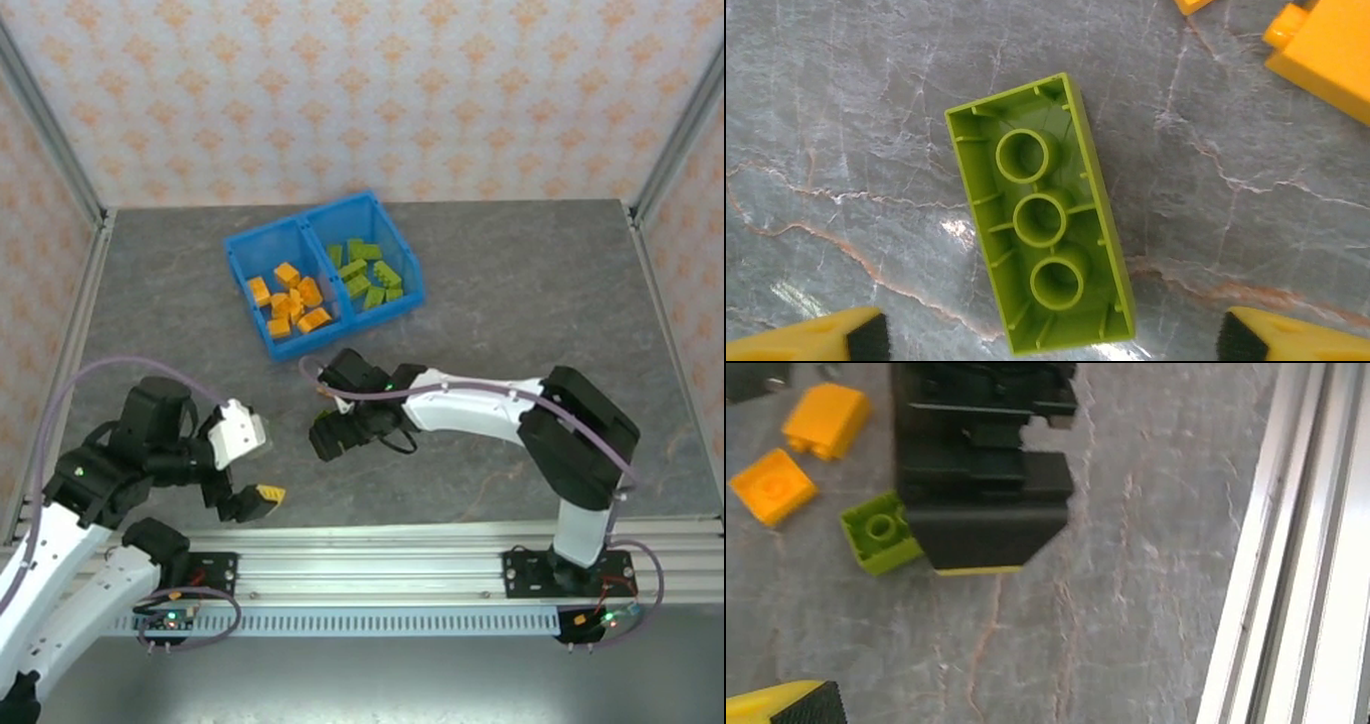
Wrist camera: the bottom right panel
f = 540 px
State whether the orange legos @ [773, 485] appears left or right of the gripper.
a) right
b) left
b) left
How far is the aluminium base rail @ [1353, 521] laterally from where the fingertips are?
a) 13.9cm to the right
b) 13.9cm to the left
a) 13.9cm to the right
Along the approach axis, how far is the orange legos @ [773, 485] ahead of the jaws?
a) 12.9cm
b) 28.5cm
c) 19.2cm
c) 19.2cm
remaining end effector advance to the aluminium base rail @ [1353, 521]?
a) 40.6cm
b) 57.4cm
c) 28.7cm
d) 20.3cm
d) 20.3cm
